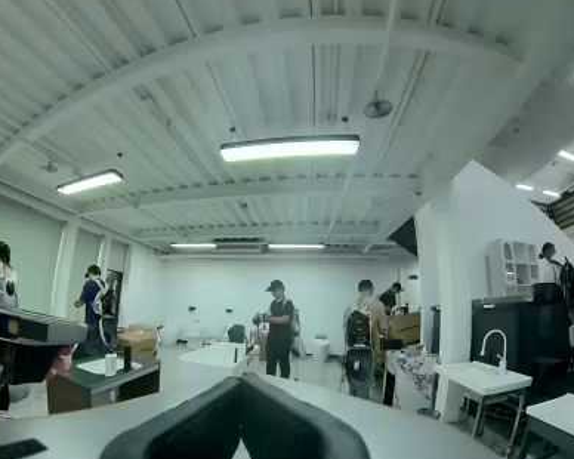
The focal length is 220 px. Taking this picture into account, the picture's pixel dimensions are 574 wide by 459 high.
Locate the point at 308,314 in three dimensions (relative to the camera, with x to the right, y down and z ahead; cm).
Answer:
(57.7, 207.8, 532.3)

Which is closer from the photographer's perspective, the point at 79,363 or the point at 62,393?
the point at 62,393

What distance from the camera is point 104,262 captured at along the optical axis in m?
3.946

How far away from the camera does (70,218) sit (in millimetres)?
3184

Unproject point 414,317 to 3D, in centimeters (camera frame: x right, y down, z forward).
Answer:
(211.2, 133.3, 330.8)

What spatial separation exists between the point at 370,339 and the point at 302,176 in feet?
7.292

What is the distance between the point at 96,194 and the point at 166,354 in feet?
12.204

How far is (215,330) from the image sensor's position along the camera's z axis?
4.933m

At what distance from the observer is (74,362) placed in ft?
3.260

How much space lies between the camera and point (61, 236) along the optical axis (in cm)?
303.0

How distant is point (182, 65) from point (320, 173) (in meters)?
2.092

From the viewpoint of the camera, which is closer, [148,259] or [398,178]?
[398,178]

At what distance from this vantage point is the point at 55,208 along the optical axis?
2842mm

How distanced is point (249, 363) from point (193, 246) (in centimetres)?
319.6

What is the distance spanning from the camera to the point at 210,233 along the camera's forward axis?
480.7 centimetres

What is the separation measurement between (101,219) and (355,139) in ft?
16.062

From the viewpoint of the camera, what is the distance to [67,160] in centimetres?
204.2

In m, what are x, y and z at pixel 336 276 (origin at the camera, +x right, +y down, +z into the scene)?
(1.273, 1.150, 5.625)

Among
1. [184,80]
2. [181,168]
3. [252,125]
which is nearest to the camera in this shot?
[184,80]

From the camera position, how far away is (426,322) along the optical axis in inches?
108.40

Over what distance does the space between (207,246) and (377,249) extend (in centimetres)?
414.4

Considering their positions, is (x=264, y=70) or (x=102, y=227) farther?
(x=102, y=227)

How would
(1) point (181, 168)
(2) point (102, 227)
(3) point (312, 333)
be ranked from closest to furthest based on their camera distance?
(1) point (181, 168) < (2) point (102, 227) < (3) point (312, 333)
